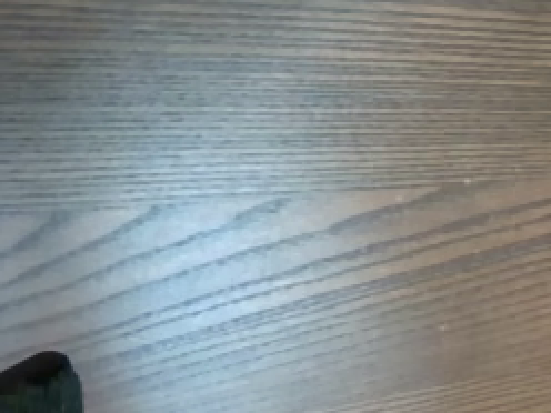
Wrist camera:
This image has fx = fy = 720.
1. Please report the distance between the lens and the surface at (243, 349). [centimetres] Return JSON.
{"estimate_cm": 33.2}
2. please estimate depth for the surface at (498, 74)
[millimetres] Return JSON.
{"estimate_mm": 290}
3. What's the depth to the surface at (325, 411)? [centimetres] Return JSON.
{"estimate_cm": 36.6}
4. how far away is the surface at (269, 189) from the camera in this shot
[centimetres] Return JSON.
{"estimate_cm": 29.4}
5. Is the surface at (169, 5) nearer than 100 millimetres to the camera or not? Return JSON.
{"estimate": false}
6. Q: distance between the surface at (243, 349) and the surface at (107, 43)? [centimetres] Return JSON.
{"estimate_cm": 14.7}
